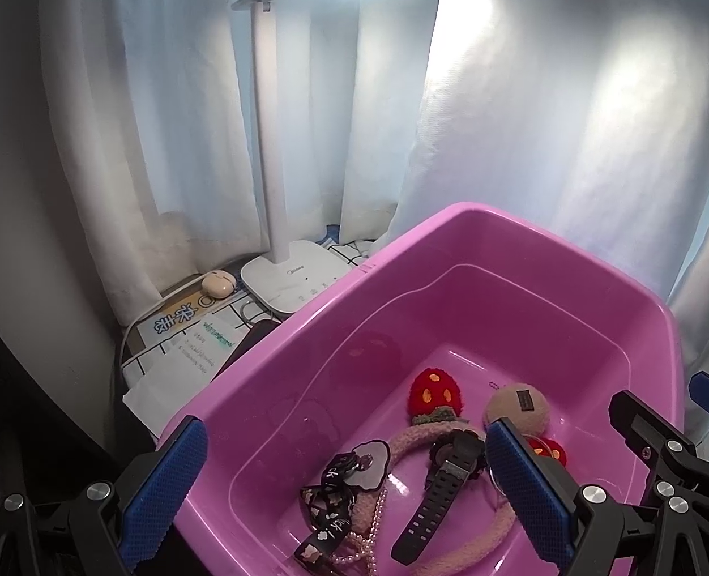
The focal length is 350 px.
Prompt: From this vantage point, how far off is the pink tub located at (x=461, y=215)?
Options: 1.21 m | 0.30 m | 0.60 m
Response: 0.30 m

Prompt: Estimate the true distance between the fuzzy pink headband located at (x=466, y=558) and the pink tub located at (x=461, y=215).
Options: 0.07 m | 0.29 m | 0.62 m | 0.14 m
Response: 0.29 m

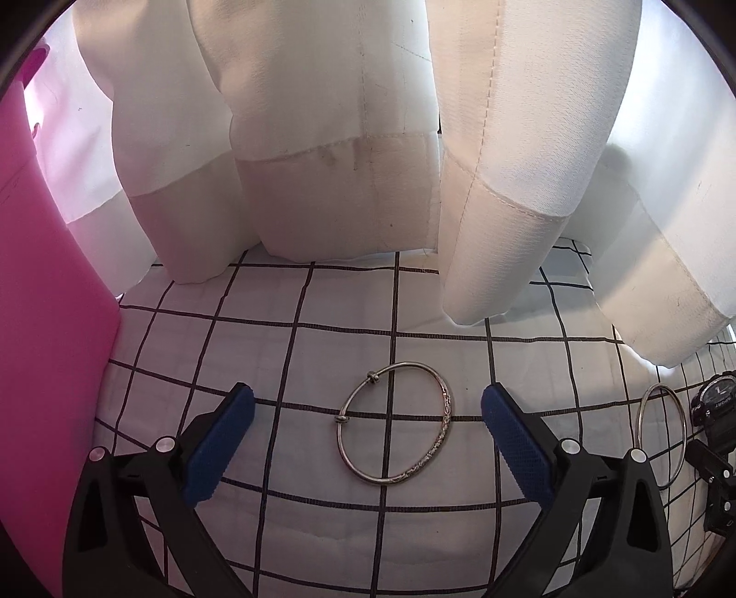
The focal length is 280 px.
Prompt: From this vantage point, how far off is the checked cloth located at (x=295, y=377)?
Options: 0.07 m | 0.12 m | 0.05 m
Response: 0.12 m

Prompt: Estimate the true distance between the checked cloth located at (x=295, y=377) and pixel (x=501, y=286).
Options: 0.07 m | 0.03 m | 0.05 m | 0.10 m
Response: 0.10 m

